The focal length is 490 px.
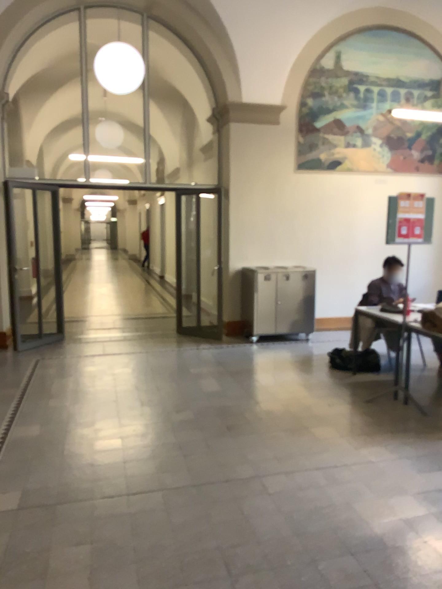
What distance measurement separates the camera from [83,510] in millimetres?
2656

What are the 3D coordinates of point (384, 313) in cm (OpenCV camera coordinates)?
(157, 24, 464)

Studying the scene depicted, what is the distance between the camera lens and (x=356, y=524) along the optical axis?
8.31 feet

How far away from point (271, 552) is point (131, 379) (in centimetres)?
276

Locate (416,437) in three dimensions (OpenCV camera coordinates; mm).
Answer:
(1450, 1100, 3586)

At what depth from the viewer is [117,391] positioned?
14.8 ft

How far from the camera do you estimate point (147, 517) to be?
2594 millimetres

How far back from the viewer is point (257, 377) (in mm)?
4945

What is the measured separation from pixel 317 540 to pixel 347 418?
1.63 meters

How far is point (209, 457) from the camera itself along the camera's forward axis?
3273 millimetres

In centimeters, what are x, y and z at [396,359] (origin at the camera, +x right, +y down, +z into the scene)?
(158, 64, 436)

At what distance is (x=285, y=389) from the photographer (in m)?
4.62

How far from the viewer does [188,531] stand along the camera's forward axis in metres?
2.48

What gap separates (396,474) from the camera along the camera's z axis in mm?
3047

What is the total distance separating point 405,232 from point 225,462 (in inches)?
92.8

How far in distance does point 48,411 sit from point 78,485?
4.18 feet

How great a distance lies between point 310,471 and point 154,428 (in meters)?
1.27
